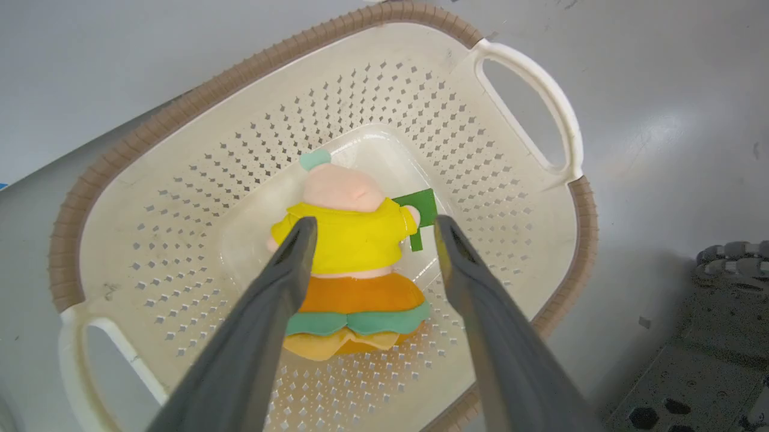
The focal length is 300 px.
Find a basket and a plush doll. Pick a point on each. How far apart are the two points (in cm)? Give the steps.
Basket: at (369, 89), depth ≈ 27.2 cm
Plush doll: at (364, 309), depth ≈ 22.8 cm
Gap across the image ≈ 18.9 cm
Depth gap = 27.2 − 22.8 = 4.4 cm
Total distance = √(gap across the image² + depth gap²) = √(18.9² + 4.4²) = 19.4 cm
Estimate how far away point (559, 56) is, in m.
0.408
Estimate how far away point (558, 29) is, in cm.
41.5
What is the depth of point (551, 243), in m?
0.217
